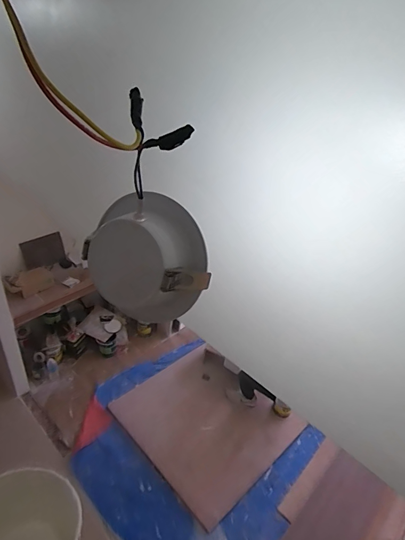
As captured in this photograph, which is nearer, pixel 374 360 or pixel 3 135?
pixel 374 360

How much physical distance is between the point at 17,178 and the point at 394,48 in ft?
8.061

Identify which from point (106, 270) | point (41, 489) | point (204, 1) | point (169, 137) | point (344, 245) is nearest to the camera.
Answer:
point (169, 137)

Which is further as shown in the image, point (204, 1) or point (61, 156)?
point (61, 156)

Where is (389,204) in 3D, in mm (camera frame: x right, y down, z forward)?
(331, -116, 656)

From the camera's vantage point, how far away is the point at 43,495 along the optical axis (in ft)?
5.693

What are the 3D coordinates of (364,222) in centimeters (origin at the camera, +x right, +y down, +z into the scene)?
(30.4, -9.0, 69.6)

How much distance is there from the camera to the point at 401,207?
0.643 m

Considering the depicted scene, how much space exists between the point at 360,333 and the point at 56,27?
1.022 m

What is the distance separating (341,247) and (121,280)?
56.6 cm

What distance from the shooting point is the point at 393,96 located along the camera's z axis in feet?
1.862

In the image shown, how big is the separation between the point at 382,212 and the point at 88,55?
0.825m

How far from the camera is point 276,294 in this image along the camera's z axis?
2.758ft

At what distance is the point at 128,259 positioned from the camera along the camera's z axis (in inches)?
11.15

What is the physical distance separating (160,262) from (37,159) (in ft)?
8.089

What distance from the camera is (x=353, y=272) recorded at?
728 millimetres

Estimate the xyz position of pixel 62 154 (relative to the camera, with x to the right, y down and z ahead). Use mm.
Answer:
(-910, -748, 2397)

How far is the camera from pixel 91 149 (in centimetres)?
225.0

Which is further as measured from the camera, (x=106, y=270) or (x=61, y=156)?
(x=61, y=156)

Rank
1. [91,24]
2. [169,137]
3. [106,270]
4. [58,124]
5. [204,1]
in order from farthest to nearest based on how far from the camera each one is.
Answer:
[58,124]
[91,24]
[204,1]
[106,270]
[169,137]

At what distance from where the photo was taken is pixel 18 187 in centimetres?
248.4

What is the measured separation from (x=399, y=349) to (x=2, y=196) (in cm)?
251.7

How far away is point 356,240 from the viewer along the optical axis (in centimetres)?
71.4
